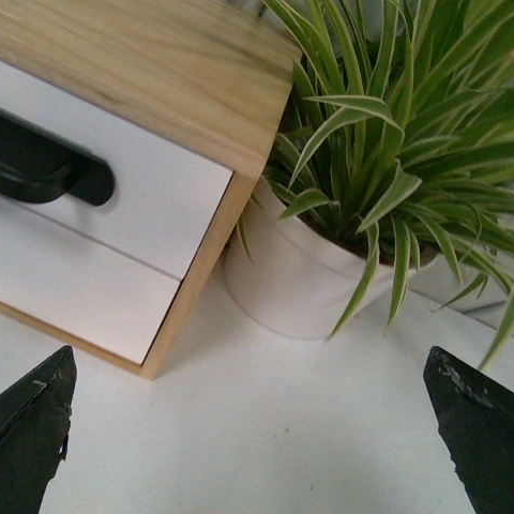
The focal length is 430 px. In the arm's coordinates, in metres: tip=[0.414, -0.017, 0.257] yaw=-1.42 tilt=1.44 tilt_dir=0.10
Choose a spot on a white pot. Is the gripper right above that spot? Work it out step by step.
White pot: pixel (293, 278)
Where the gripper would land: below the picture
Error right in the picture ≈ 0.113 m
Error up in the picture ≈ 0.213 m
Picture right, in the arm's axes = (cos(yaw), sin(yaw)) = (cos(-1.42), sin(-1.42)) = (0.150, -0.989)
Picture up, in the arm's axes = (-sin(yaw), cos(yaw)) = (0.989, 0.150)
Move = error right · picture right + error up · picture up = 0.113 · (0.150, -0.989) + 0.213 · (0.989, 0.150) = (0.228, -0.080) m
Goal = tip + move = (0.414, -0.017) + (0.228, -0.080) = (0.642, -0.097) m
Length of the move = √(0.228² + (-0.080)²) = 0.242 m
Lined up (within 0.02 m)? 0.242 ≥ 0.02, so no
